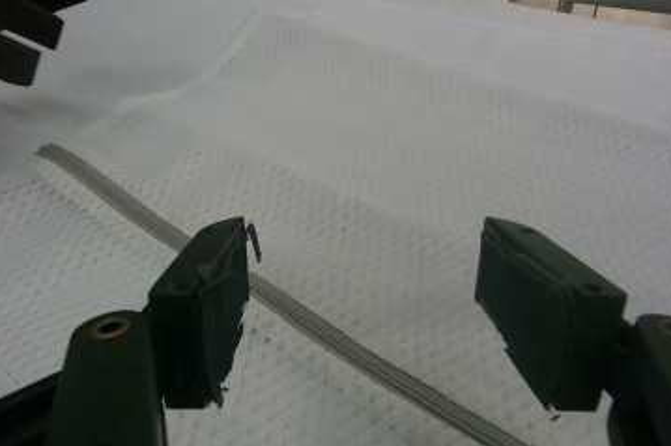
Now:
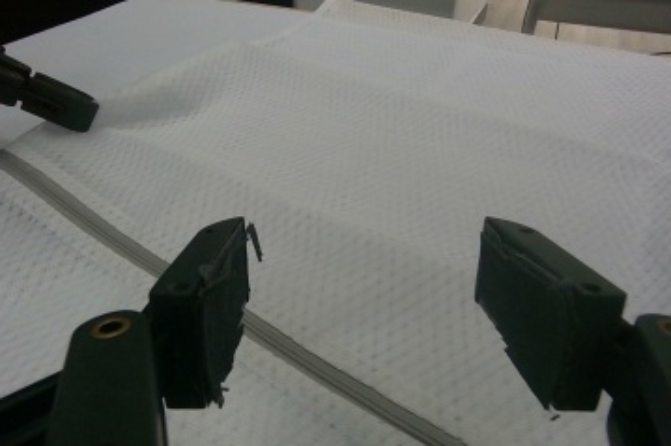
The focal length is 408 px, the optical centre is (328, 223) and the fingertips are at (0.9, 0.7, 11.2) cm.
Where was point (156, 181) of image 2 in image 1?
[196, 166]
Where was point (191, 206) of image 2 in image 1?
[232, 191]
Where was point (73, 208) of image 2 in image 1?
[113, 193]
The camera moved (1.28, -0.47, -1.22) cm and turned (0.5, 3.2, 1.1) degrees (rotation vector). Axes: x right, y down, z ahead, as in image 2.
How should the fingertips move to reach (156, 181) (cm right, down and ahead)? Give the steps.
Match in image 1: (196, 166)
Lens distortion: small, but there's too little parallax to triangulate reliably
Estimated depth ≈ 26.8 cm
Right of the camera = (x − centre x) × depth ÷ focal length = (156 − 328) × 26.8 ÷ 408 = -11.3 cm
Down from the camera = (y − centre y) × depth ÷ focal length = (181 − 223) × 26.8 ÷ 408 = -2.8 cm
Offset = (right, down, depth) − fingertips = (-11.3, -2.8, 26.8) − (0.9, 0.7, 11.2) = (-12.2, -3.5, 15.6) cm
If I closed now, would that point be between the fingertips? no
